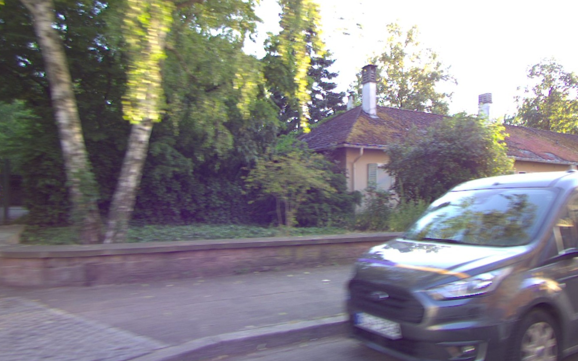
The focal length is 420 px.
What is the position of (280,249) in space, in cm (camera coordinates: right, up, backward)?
(-16, -119, -765)

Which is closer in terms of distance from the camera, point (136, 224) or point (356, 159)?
point (136, 224)

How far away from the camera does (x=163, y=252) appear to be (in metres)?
6.61

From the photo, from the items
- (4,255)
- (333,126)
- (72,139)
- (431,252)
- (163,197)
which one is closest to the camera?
(431,252)

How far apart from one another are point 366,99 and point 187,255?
56.0ft

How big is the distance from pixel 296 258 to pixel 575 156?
2586cm

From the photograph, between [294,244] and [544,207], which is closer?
[544,207]

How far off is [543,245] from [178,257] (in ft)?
16.6

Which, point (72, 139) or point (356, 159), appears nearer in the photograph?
point (72, 139)

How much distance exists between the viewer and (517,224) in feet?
17.0

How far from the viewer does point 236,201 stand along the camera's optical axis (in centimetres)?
1530

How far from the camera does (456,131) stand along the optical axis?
1406 cm

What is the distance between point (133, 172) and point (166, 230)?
4013 millimetres

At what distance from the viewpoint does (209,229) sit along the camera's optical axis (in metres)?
11.3

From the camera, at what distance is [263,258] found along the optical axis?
294 inches

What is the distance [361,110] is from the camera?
2207 centimetres

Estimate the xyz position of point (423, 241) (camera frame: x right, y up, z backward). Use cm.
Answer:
(133, -58, -415)

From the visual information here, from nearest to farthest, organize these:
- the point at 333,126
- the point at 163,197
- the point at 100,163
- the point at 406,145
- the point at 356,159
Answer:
the point at 100,163
the point at 163,197
the point at 406,145
the point at 356,159
the point at 333,126

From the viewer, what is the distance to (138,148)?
7403mm

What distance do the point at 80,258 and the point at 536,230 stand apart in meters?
5.68

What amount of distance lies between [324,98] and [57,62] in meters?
23.7

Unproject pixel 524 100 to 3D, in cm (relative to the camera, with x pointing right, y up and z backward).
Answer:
(2609, 854, -4685)

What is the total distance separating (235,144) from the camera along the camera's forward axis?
14577 millimetres
